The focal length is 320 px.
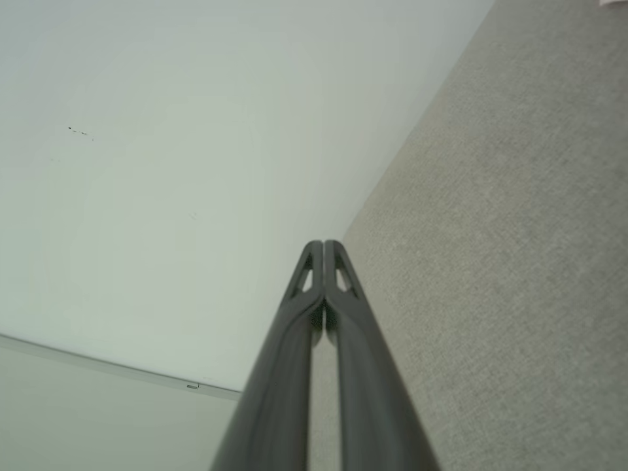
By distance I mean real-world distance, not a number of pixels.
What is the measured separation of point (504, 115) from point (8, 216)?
3.168 feet

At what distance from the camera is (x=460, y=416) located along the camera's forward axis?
184mm

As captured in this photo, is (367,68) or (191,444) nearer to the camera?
(367,68)

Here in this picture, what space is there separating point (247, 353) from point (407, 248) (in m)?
0.811

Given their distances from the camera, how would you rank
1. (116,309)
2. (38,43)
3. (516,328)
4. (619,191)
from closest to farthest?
(619,191)
(516,328)
(38,43)
(116,309)

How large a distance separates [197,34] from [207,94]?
0.092 metres

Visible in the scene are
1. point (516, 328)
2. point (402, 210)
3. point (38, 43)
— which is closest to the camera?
point (516, 328)

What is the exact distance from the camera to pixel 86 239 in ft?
2.449

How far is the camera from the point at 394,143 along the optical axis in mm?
603

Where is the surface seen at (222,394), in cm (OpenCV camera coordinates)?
(-31.6, 54.4, 110.6)

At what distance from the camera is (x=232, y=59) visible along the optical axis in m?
0.533

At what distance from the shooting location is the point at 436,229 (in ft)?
0.861

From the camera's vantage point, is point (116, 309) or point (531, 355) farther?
point (116, 309)

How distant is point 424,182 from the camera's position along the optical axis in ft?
1.010

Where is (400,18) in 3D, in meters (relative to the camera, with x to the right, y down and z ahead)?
(0.137, -0.345, 0.495)

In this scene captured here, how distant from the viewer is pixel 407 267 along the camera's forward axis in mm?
280

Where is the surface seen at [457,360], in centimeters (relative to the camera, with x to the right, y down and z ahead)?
(9.0, 7.8, 19.8)

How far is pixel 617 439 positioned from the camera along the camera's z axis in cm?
11.8

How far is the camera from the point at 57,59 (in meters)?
0.535

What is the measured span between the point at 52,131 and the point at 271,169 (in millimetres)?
424

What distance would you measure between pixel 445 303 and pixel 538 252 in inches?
2.79

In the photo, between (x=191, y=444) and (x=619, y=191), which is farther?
(x=191, y=444)

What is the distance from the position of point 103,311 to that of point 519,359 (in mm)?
999
